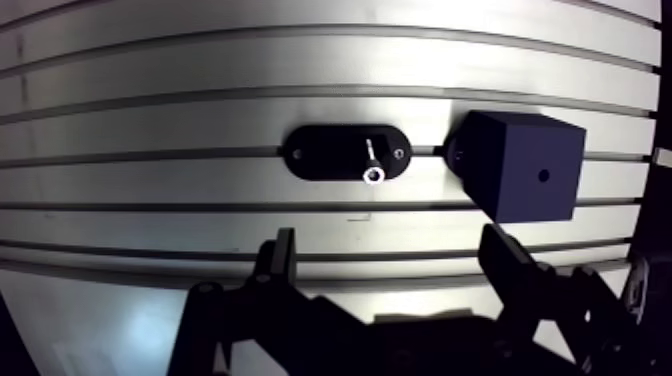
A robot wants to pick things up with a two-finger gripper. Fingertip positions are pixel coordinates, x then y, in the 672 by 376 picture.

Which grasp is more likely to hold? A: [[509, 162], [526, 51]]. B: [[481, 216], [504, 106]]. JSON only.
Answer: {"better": "B", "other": "finger_hits_object"}

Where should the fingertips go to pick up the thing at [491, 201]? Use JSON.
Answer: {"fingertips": [[495, 216], [509, 109]]}

